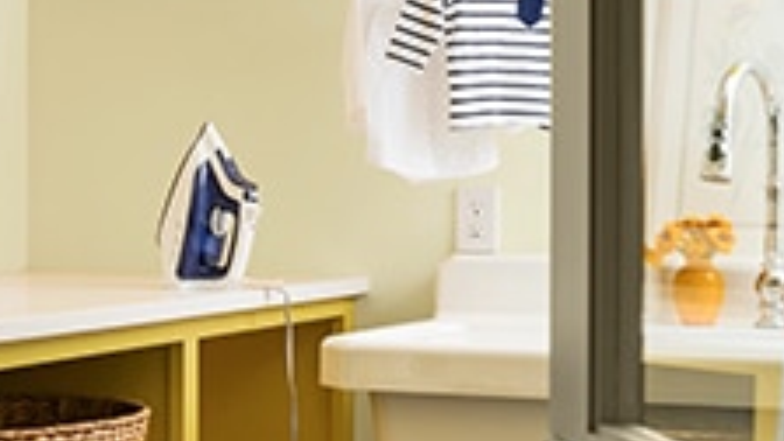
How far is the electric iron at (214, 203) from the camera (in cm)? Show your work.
Opposite edges: (212, 123), (181, 283)
Actual size across the view ~ 25.5 cm
Apparent size = sqrt((212 - 181)**2 + (283 - 123)**2) = 163 px
Focal length ~ 2190 px
Distance = focal length * actual size / apparent size = 2190 * 25.5 / 163 = 342.6 cm
